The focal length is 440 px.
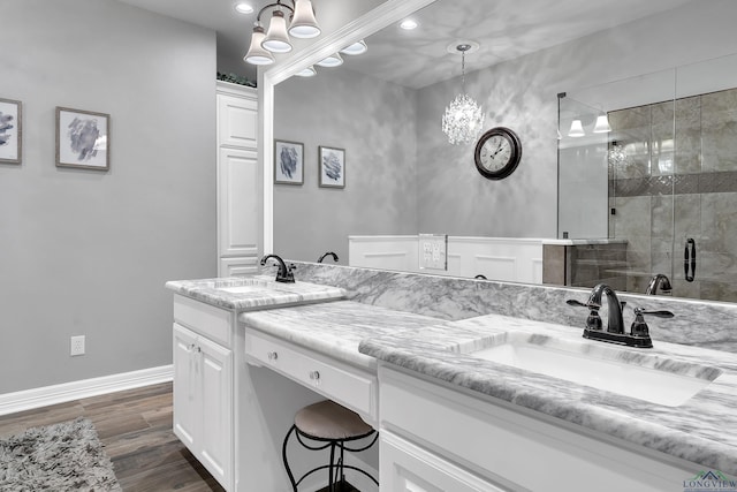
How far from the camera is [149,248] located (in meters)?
3.46

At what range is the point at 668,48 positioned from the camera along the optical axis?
1.11m

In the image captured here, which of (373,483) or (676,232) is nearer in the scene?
(676,232)

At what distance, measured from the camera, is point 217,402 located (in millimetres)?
1901

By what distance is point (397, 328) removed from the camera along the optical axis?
150 cm

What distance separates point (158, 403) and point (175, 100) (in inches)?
91.3

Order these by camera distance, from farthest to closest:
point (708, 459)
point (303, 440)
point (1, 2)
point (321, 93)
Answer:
point (1, 2) → point (321, 93) → point (303, 440) → point (708, 459)

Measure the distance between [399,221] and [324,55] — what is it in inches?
42.9

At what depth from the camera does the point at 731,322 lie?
1048 millimetres

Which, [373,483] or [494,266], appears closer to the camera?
[494,266]

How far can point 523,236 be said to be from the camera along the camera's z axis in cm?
143

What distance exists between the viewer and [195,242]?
3.68 meters

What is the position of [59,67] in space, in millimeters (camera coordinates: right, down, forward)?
(-2147, -1239, 3066)

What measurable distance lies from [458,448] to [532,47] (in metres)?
1.19

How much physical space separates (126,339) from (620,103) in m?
3.52

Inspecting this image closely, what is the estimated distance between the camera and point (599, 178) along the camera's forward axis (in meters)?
1.24

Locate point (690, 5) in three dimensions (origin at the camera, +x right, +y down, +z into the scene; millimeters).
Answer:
(777, -581, 1066)

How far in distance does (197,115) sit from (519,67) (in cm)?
299

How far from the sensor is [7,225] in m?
2.89

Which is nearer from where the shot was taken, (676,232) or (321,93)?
(676,232)

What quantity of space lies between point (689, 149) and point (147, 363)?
368 centimetres

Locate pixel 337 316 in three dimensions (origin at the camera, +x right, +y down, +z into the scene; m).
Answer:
(-0.12, 0.27, 1.72)

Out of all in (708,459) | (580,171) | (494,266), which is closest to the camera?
(708,459)
